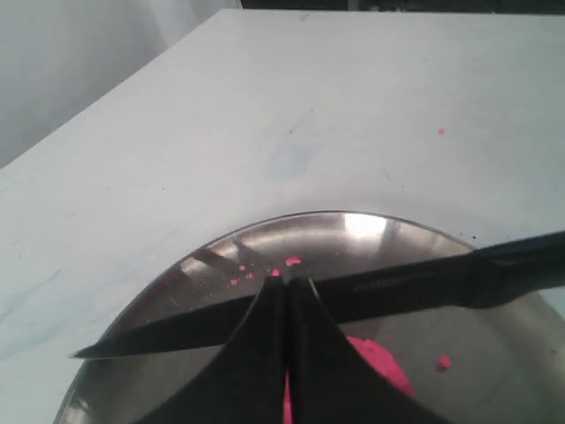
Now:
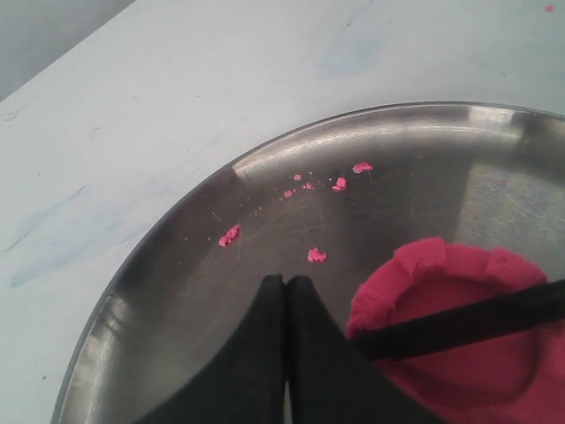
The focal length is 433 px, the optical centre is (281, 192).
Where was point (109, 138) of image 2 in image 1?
[83, 225]
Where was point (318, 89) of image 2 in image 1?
[262, 189]
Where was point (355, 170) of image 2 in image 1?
[287, 263]
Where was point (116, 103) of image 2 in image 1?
[90, 193]
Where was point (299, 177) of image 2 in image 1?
[243, 267]
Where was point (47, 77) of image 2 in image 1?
[26, 163]
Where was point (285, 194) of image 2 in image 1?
[231, 282]
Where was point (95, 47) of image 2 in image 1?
[72, 136]
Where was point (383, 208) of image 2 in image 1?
hidden
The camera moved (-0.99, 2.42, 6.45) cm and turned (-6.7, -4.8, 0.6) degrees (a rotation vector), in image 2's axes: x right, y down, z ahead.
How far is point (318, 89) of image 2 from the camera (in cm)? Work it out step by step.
Same point in image 1: (262, 189)
Lens distortion: small
Without the rotation = (262, 189) rotated by (6.7, 4.8, -0.6) degrees = (298, 138)
Disparity in y = 138 - 89 = 49 px
Pixels from centre = 138 - 192 = -54 px
Depth = (focal length * move down - pixels from centre * move ahead) / disparity = (433 * 2.42 - (-54) * 6.45) / 49 = (1047.86 - (-348.3)) / 49 = 1396.16 / 49 = 28.5 cm
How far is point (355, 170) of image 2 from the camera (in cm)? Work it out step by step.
Same point in image 1: (287, 263)
Lens distortion: small
Without the rotation = (287, 263) rotated by (6.7, 4.8, -0.6) degrees = (324, 212)
Disparity in y = 212 - 170 = 42 px
Pixels from centre = 212 - 192 = 20 px
Depth = (focal length * move down - pixels from centre * move ahead) / disparity = (433 * 2.42 - 20 * 6.45) / 42 = (1047.86 - 129) / 42 = 918.86 / 42 = 21.9 cm
